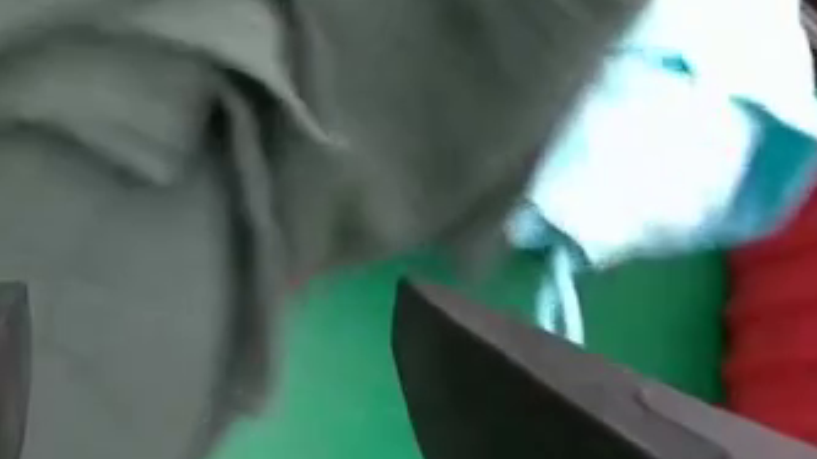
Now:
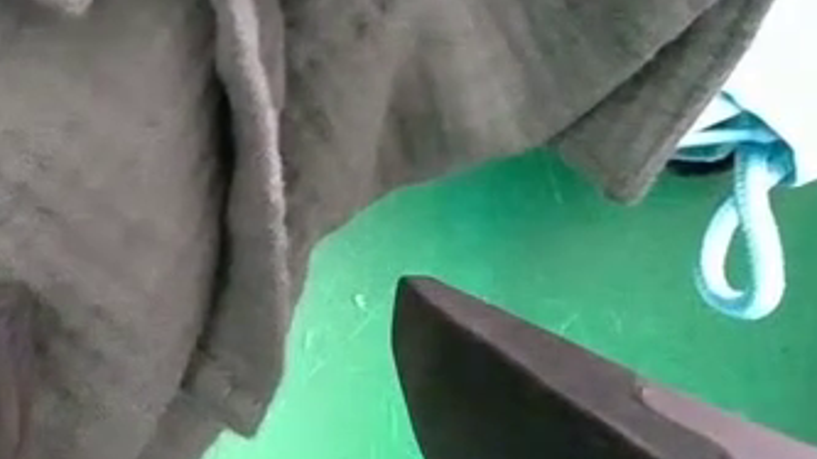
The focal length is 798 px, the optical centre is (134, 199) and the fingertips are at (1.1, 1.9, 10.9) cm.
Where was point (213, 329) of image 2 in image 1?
[238, 360]
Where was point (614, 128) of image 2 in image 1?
[468, 231]
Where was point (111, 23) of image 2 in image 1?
[180, 188]
